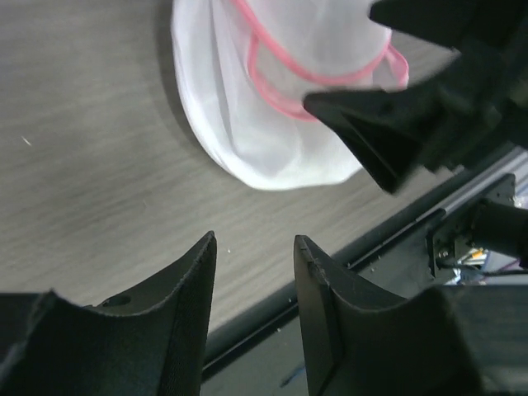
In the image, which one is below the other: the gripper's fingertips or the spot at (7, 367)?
the spot at (7, 367)

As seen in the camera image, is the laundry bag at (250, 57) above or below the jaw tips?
above

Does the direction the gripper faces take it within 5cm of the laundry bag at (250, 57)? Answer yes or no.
yes

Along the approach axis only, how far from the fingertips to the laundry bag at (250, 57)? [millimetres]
~123mm

